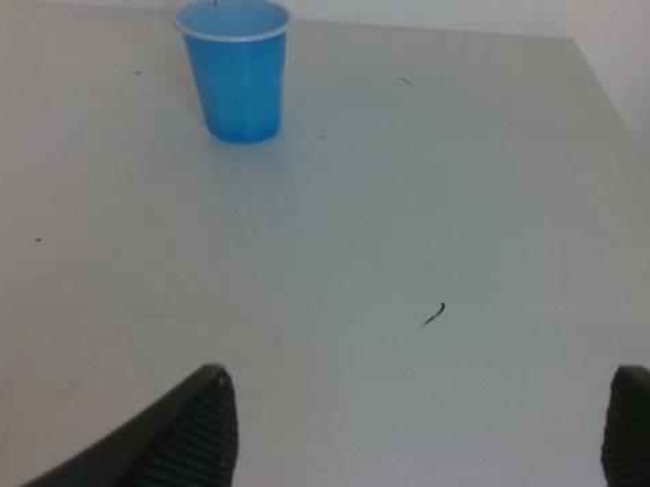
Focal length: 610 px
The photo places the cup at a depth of 40.2 cm.
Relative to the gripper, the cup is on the left.
